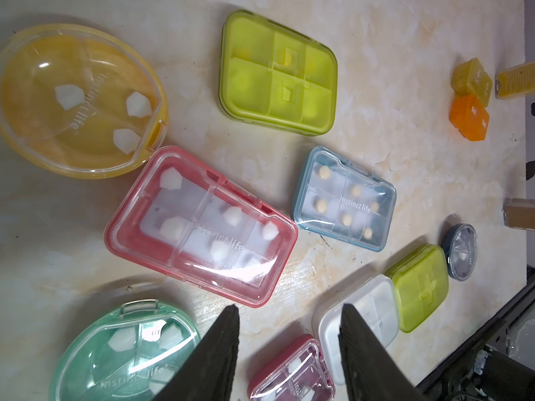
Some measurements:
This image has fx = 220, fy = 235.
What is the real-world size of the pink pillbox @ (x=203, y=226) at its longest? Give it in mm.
115 mm
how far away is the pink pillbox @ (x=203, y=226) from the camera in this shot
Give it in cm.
15 cm
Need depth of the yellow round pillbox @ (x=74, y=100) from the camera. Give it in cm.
12 cm
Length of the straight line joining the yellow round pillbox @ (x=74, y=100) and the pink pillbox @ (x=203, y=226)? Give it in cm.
10 cm
